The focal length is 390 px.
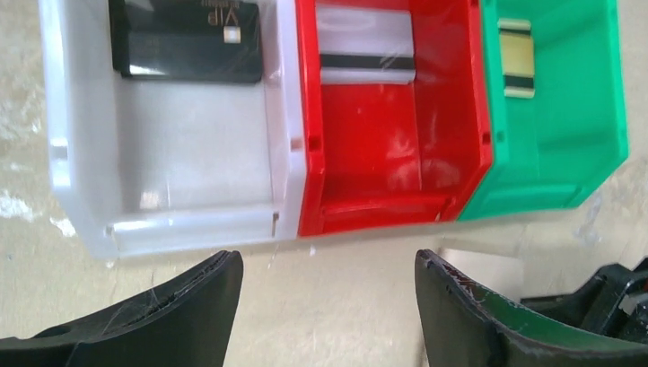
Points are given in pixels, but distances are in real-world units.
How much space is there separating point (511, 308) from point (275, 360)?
0.23 m

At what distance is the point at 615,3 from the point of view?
0.883ft

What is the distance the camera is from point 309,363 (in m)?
0.28

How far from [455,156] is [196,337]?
0.694 ft

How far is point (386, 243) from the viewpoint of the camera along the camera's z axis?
304 millimetres

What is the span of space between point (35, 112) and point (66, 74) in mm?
87

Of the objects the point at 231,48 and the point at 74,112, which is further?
the point at 231,48

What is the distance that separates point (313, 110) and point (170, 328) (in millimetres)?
148

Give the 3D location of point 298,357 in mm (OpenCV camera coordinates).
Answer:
(-19, 129, 284)

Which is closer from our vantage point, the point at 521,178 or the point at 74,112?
the point at 74,112

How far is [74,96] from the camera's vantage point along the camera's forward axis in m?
0.19

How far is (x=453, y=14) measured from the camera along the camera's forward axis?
25.5cm

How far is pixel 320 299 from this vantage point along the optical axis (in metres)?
0.29

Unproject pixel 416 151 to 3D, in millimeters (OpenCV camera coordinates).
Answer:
(76, -26, 311)

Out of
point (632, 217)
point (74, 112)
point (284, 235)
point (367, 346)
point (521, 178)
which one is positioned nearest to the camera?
point (74, 112)

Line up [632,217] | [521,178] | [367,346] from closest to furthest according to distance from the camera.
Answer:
[367,346] → [521,178] → [632,217]

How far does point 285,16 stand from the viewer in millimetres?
215

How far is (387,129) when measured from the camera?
306 millimetres

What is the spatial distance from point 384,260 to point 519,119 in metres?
0.18

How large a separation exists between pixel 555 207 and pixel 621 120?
3.17 inches

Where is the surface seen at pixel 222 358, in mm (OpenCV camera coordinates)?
(-33, 57, 125)

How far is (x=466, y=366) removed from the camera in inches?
3.34

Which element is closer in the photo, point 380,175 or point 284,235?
point 284,235
